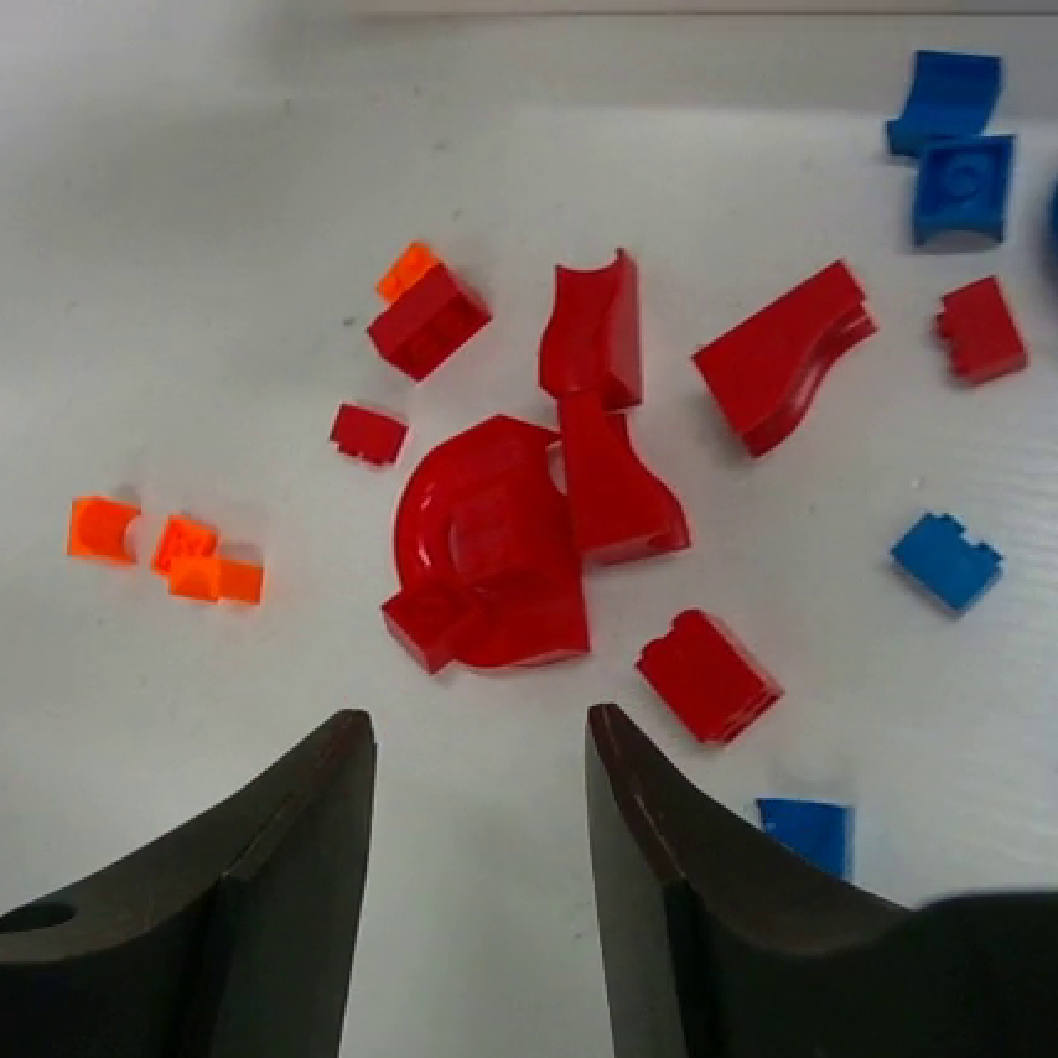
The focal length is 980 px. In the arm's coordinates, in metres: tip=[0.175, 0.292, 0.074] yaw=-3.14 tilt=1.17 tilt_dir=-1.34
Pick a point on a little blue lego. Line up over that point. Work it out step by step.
Little blue lego: at (950, 568)
Where the gripper would land: (615, 753)
Gap right in the picture ≈ 0.066 m
Gap up in the picture ≈ 0.027 m
Picture right, in the arm's axes = (cos(yaw), sin(yaw)) = (cos(-3.14), sin(-3.14)) = (-1.000, -0.002)
Picture up, in the arm's axes = (-sin(yaw), cos(yaw)) = (0.002, -1.000)
Move = gap right × picture right + gap up × picture up = 0.066 × (-1.000, -0.002) + 0.027 × (0.002, -1.000) = (-0.066, -0.027) m
New position = tip + move = (0.175, 0.292) + (-0.066, -0.027) = (0.109, 0.265) m
Length of the move = √((-0.066)² + (-0.027)²) = 0.071 m
Lined up already (within 0.02 m)? 0.071 ≥ 0.02, so no
